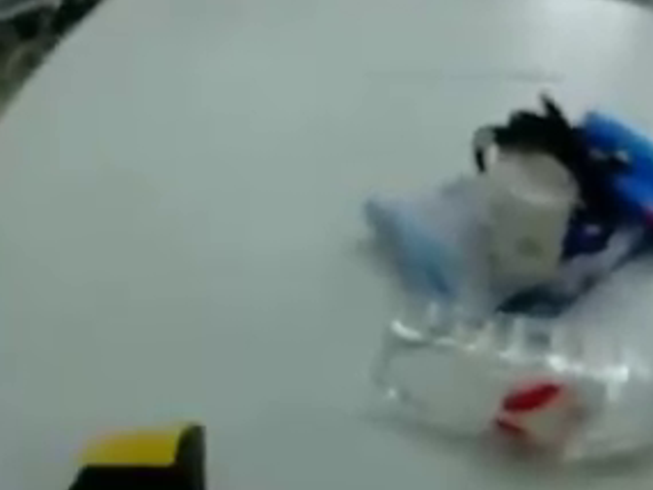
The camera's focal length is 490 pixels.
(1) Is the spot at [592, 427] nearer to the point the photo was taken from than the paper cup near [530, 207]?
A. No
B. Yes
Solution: B
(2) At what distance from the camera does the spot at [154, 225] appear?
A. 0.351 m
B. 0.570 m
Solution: A
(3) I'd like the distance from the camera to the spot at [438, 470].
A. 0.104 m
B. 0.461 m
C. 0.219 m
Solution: C
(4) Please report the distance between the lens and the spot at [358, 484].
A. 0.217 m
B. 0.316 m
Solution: A
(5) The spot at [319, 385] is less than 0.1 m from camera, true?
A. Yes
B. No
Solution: B
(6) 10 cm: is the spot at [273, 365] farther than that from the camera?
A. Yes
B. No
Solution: A
